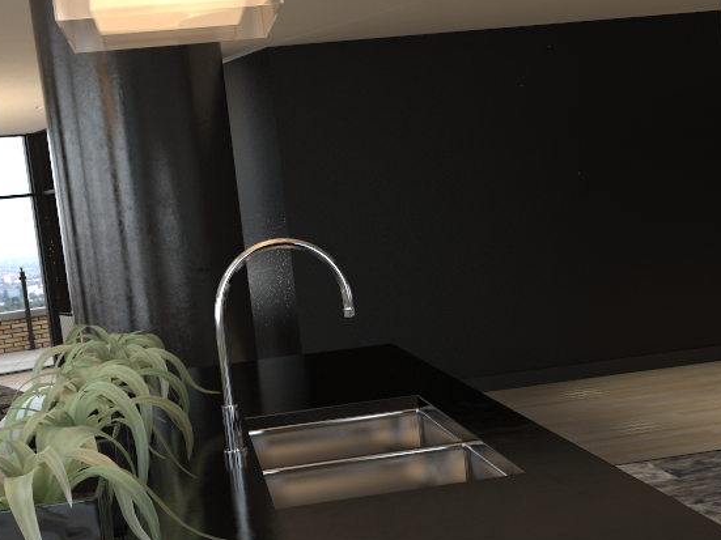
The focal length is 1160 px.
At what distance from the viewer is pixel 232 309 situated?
495 cm

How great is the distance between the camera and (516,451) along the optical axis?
2.06 metres

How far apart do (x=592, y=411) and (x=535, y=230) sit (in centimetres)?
175

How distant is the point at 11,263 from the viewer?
44.3 ft

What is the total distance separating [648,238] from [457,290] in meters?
1.58

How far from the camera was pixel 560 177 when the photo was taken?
8.92 meters

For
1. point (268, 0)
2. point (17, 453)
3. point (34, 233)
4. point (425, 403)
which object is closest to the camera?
point (17, 453)

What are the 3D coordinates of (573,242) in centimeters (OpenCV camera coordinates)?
(165, -21, 896)

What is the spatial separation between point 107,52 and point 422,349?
4.69m

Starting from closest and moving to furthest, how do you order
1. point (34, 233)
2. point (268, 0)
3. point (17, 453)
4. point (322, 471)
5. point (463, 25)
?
point (17, 453), point (322, 471), point (268, 0), point (463, 25), point (34, 233)

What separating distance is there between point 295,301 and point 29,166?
6.12 meters

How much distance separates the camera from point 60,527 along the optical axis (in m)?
1.40

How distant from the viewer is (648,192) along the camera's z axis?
9034 millimetres

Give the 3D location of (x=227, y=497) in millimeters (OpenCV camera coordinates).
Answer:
(-227, 388, 1949)

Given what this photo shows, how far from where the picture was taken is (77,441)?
151cm

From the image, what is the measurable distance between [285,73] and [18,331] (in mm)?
6417

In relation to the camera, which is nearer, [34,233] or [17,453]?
[17,453]

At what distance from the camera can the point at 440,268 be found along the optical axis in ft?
28.9

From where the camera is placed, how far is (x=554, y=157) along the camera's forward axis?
8.90 m

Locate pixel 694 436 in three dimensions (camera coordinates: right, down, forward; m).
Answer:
(1.95, 0.97, 6.65)

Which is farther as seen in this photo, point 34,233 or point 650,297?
point 34,233

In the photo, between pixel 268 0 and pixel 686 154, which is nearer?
pixel 268 0

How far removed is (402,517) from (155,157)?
320 cm
